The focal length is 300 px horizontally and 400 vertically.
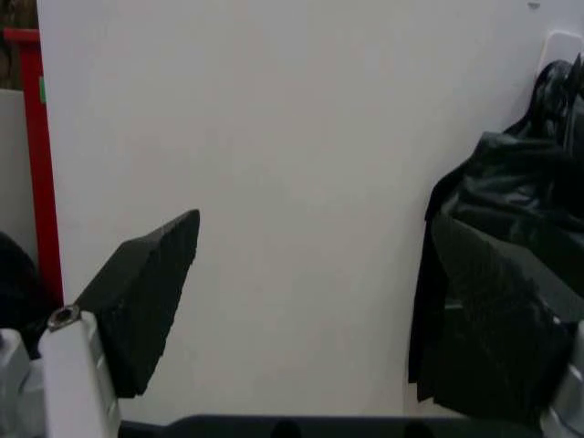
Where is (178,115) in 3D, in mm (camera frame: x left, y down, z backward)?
(171, -120, -450)

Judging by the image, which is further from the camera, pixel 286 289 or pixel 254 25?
pixel 286 289

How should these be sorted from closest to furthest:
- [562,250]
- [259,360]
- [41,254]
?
[562,250]
[259,360]
[41,254]

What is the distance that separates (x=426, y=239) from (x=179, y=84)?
0.42 metres

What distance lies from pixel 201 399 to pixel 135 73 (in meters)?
0.43

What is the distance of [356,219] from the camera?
1.575 ft

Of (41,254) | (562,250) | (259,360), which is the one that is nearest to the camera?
(562,250)

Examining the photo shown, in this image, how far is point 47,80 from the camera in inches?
17.46

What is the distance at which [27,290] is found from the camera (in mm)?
602

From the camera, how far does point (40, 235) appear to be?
25.01 inches

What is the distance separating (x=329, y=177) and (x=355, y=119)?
0.249 ft

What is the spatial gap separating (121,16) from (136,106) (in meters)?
0.09

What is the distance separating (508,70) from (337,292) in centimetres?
35.8

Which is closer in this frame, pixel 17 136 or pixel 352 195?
pixel 352 195

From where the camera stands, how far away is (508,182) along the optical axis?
1.367ft

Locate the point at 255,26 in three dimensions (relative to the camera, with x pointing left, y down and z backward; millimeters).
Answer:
(51, -208, -425)

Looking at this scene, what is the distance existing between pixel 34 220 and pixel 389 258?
781 millimetres

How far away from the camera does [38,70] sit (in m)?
0.58

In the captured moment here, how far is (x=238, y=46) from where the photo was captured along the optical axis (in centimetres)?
43.1

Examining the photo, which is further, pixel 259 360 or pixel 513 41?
pixel 259 360

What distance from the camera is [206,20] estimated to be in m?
0.42

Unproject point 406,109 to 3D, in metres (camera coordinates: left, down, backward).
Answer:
(-0.174, -0.125, -0.445)

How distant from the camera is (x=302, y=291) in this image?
19.94 inches
